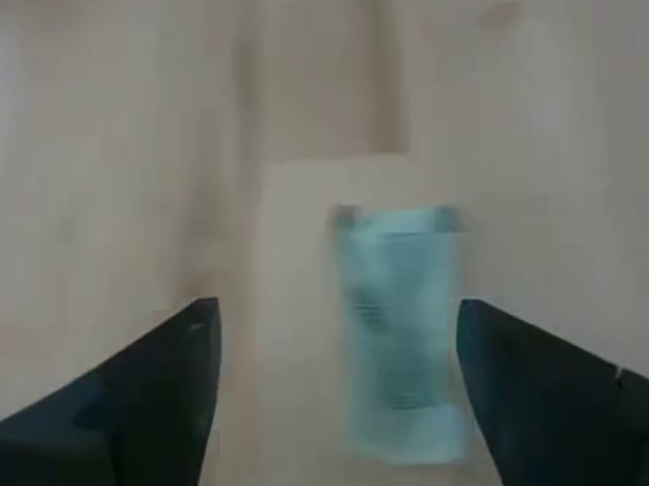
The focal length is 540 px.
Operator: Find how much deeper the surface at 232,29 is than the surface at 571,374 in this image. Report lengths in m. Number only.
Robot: 0.098
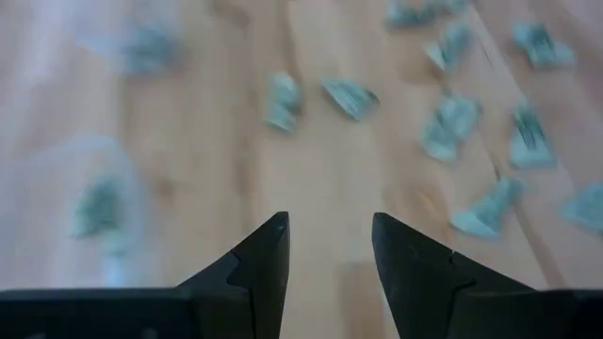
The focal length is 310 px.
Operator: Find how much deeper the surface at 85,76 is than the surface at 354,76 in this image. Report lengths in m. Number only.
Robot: 0.045
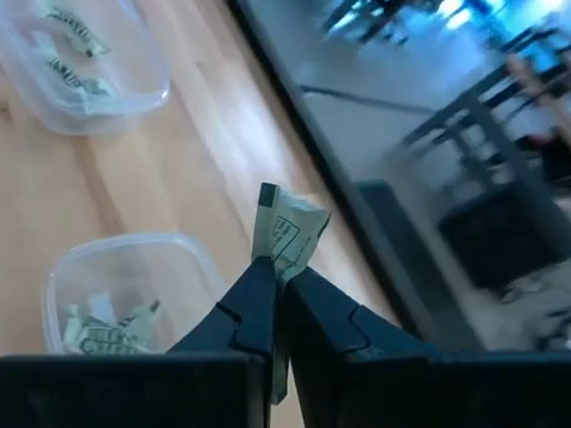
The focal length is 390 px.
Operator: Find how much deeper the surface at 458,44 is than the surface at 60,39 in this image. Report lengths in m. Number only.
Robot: 4.013
